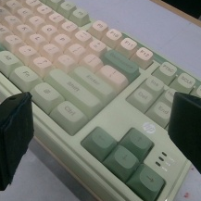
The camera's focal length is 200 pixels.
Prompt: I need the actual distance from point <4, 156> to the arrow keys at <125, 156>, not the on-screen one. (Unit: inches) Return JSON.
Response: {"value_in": 3.2}

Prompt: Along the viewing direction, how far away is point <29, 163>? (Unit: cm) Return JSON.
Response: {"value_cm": 13.8}

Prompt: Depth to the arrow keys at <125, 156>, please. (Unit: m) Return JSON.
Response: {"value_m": 0.130}

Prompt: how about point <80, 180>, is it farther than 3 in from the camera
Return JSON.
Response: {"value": true}

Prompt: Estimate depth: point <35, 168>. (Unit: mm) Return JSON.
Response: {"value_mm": 137}

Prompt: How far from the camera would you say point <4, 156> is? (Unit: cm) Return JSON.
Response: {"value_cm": 6.6}

